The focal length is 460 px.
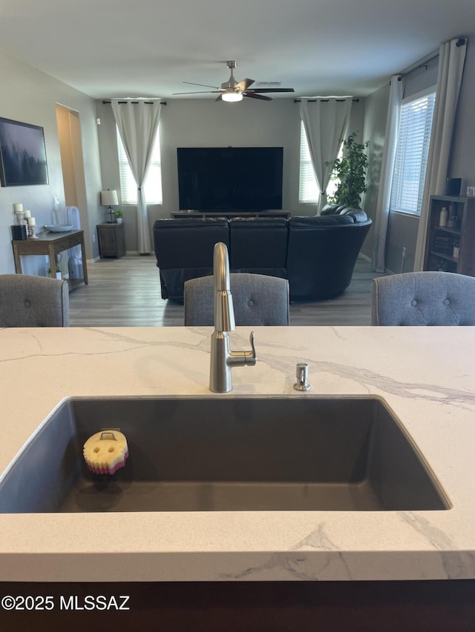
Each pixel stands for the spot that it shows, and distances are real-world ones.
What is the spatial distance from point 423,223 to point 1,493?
4.65m

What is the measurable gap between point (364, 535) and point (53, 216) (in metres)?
5.83

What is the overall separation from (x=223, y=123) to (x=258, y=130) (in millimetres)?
593

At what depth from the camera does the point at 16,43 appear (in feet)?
14.0

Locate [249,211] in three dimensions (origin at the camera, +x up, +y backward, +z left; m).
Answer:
(1.78, -7.85, -0.20)

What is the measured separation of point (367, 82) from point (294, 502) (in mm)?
6671

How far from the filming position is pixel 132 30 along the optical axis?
12.9 ft

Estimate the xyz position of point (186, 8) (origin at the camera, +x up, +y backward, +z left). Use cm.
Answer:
(228, -342, 38)

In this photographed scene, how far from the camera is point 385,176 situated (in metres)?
6.03

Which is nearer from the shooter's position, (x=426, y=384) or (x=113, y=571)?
(x=113, y=571)

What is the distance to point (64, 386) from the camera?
1094 millimetres

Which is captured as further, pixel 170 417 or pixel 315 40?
pixel 315 40

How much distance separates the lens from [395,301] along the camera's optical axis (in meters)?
1.72

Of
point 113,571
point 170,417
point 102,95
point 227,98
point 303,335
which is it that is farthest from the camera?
point 102,95

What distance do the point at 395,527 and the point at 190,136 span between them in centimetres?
790

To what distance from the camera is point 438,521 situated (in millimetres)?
673

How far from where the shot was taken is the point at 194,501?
101 centimetres

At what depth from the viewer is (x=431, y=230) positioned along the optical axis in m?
4.48

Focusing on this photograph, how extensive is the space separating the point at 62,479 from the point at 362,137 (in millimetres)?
7913

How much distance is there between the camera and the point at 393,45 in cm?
448

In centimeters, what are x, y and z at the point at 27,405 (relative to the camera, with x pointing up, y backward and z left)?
(-20, -101, 46)

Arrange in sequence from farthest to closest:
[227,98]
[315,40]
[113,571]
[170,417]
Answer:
[227,98]
[315,40]
[170,417]
[113,571]

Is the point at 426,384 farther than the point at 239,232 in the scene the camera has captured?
No
